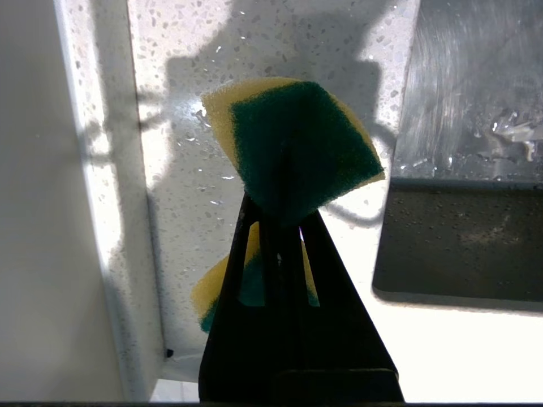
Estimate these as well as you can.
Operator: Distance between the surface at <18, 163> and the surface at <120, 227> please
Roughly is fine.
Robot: Roughly 3 in in a straight line.
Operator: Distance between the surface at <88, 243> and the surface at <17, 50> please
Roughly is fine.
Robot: Roughly 4 in in a straight line.
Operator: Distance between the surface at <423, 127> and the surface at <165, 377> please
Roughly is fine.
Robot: Roughly 15 in in a straight line.
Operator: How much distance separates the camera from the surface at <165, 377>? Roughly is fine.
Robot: I'd say 12 in.
